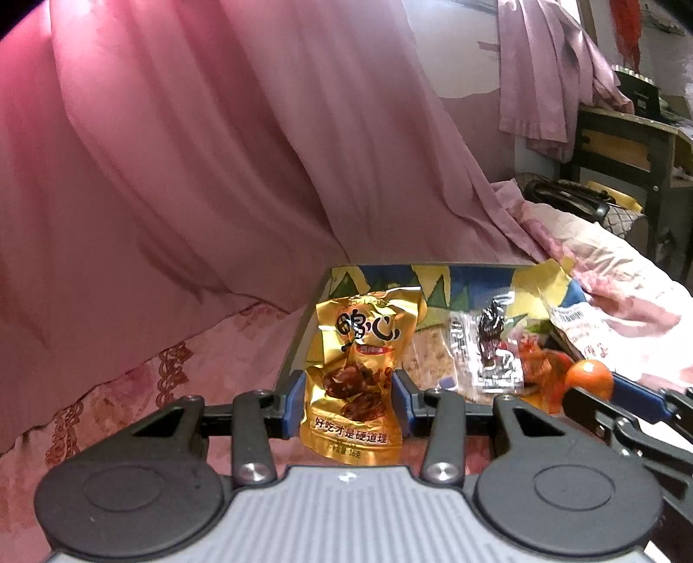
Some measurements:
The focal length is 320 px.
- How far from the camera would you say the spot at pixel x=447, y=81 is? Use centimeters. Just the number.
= 56.3
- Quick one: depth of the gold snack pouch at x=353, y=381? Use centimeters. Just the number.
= 16.1
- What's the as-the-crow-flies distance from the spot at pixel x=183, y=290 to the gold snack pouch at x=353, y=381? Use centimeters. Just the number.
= 44.1
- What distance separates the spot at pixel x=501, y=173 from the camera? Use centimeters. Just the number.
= 72.3
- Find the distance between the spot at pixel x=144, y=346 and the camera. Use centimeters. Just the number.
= 40.2
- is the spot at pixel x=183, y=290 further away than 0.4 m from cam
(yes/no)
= Yes
